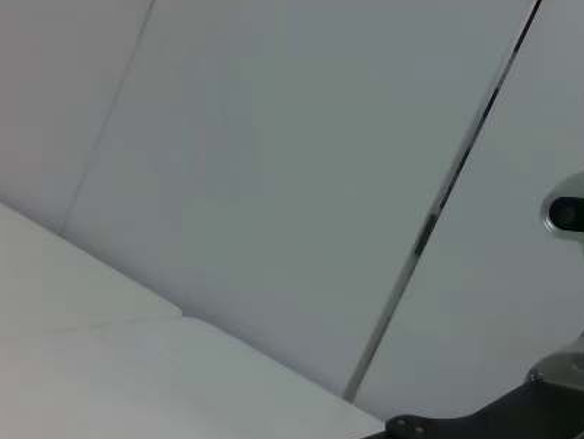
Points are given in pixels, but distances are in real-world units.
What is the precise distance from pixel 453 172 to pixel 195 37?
315 millimetres

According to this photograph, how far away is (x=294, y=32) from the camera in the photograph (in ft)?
3.03

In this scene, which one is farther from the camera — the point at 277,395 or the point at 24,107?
the point at 24,107

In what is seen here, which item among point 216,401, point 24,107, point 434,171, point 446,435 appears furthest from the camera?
point 24,107

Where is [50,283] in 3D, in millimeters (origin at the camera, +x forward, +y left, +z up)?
(818, 224, -59)

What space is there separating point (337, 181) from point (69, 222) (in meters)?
0.32

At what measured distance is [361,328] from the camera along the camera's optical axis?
0.89 metres

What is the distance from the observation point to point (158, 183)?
0.97 m

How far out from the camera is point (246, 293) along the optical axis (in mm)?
928

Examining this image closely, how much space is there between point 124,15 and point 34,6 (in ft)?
0.39

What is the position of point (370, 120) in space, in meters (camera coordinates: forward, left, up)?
(0.893, -0.079, 0.099)

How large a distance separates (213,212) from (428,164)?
0.767 feet

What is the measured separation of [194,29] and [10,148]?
26.3 cm

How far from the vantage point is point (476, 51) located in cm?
86.3

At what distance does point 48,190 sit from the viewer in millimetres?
1013

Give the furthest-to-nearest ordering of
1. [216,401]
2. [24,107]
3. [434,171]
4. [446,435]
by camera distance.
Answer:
[24,107] > [434,171] > [216,401] > [446,435]

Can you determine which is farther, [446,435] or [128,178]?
[128,178]

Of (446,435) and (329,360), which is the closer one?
(446,435)

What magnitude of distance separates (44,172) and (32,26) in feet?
0.56

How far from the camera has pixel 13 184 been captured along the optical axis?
1.03 meters

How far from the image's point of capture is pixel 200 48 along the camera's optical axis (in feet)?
3.14

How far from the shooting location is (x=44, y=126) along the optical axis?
3.338 ft

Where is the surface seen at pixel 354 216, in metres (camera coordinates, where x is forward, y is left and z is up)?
(0.895, -0.063, 0.003)
